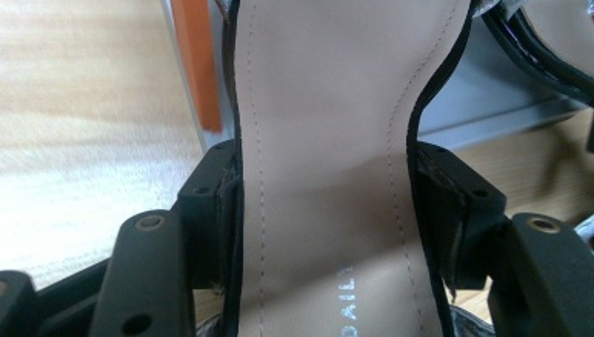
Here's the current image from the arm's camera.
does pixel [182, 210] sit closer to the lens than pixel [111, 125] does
yes

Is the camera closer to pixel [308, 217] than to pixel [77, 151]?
yes

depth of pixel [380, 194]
It's about 85 mm away.

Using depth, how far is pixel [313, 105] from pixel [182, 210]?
Approximately 42 mm.

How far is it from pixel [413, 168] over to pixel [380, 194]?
The distance is about 12 mm.

